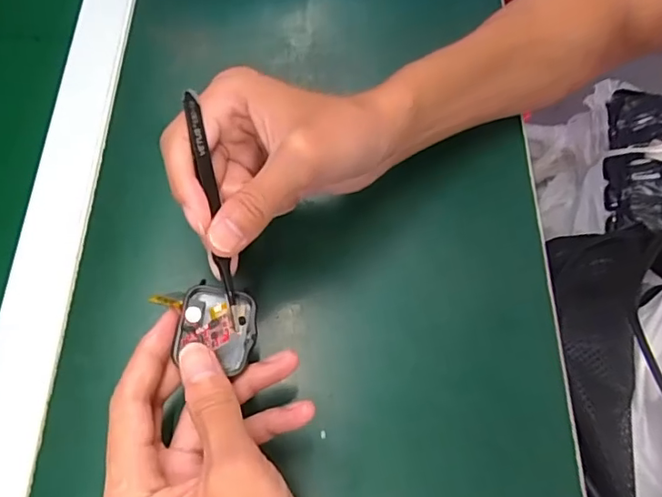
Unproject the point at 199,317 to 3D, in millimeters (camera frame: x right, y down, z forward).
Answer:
(-66, 34, 270)

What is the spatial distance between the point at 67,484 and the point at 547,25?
40.3 cm

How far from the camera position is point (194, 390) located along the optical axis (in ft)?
0.801

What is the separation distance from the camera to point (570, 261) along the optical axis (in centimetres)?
46.5

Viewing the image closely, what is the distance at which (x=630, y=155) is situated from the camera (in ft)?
2.618

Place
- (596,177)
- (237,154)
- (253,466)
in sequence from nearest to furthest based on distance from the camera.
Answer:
1. (253,466)
2. (237,154)
3. (596,177)

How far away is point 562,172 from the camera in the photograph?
95.0cm

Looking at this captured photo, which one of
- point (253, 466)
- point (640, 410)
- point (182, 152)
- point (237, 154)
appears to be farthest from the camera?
point (640, 410)

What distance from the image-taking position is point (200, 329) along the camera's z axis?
26.2 centimetres

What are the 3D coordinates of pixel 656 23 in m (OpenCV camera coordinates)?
(0.221, -0.153, 0.384)

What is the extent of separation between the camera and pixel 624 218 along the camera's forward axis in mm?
755

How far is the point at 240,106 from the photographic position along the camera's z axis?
0.273m

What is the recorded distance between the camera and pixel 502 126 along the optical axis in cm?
38.6

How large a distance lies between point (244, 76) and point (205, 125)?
0.034 m

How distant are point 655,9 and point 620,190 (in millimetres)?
443

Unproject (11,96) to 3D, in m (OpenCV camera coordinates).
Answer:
(-0.231, -0.109, 0.381)

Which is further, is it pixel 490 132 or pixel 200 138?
pixel 490 132

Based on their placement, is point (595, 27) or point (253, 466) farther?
point (595, 27)

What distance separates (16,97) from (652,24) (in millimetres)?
448

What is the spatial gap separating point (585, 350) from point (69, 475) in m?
0.343

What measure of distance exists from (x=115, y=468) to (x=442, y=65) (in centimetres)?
27.6

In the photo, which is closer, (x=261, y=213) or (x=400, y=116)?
(x=261, y=213)

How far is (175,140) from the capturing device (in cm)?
26.1
